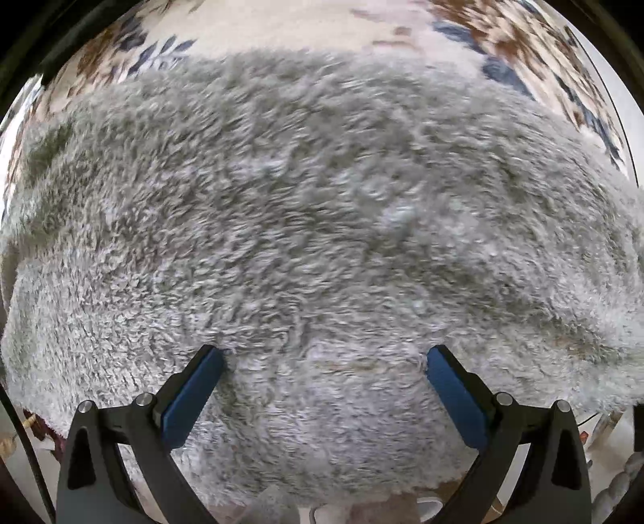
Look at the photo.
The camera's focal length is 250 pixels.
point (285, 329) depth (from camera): 15.5 centimeters
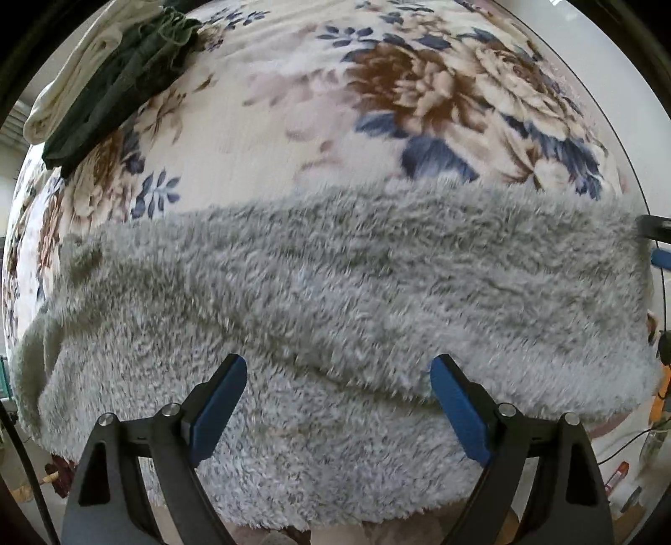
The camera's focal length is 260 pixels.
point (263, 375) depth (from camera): 18.8 centimeters
